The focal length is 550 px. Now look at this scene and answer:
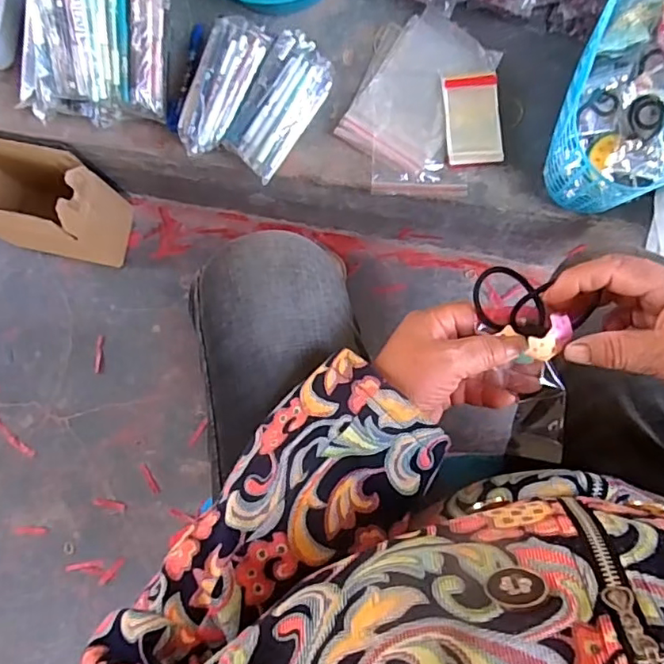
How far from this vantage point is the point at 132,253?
915 mm

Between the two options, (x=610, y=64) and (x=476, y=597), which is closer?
(x=476, y=597)

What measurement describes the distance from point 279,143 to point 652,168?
420mm

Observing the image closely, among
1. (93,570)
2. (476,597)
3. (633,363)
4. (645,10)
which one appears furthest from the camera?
(93,570)

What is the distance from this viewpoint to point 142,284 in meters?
0.913

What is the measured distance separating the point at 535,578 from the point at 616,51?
591mm

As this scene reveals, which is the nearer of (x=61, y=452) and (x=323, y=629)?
(x=323, y=629)

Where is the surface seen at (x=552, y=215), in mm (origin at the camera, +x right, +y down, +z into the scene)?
(272, -144, 678)

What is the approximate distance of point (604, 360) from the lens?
0.317 metres

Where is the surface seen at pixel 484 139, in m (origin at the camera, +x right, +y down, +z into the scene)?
(0.190, -0.240, 0.689)

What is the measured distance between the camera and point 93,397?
34.85 inches

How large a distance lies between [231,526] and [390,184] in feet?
1.627

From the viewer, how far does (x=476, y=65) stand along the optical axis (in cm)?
70.5

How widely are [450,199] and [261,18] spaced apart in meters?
0.358

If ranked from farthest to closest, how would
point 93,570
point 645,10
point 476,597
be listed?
point 93,570, point 645,10, point 476,597

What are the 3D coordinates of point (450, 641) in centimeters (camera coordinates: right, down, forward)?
(4.4, 11.5, 20.1)

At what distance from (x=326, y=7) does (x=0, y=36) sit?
42.6cm

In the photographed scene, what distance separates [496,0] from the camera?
68.6 centimetres

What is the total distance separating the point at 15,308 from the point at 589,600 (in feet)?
3.116

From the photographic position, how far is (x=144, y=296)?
0.912 metres

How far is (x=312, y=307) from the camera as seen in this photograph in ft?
1.253

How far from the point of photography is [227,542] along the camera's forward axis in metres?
0.306
